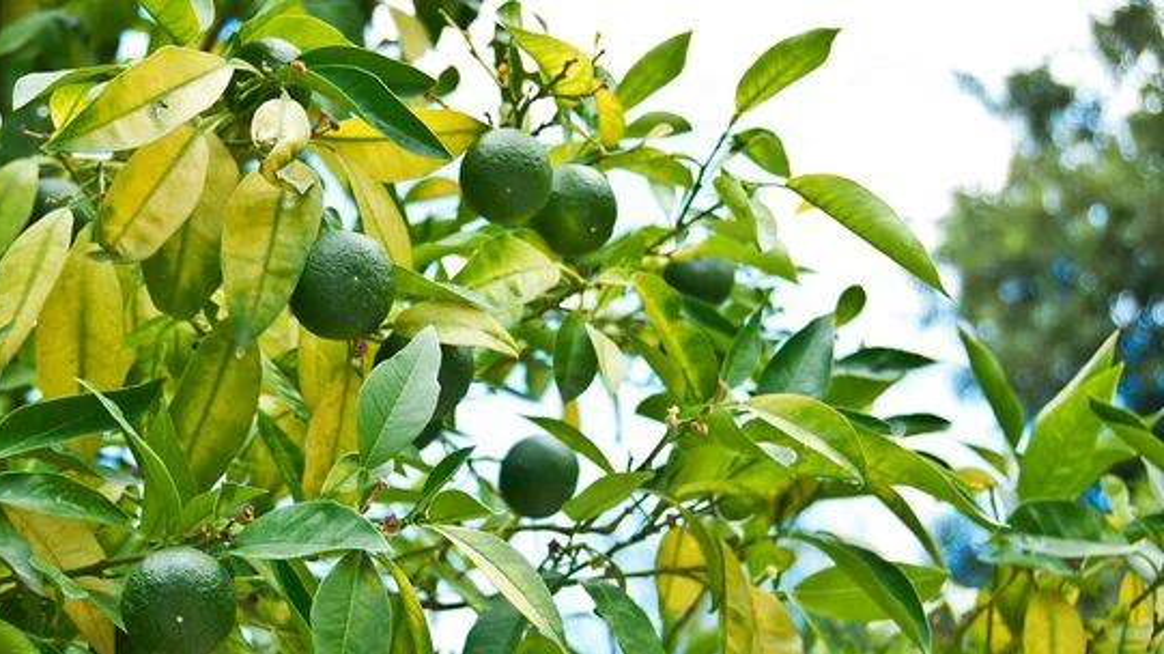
<question>gripper aperture needed for the green leaf at pixel (147, 102)?</question>
<answer>0.035 m</answer>
<question>Please, the length of the green leaf at pixel (147, 102)?</question>
<answer>0.091 m</answer>
<question>Give me a length estimate for the yellow leaf at pixel (194, 242).</question>
<answer>0.086 m</answer>
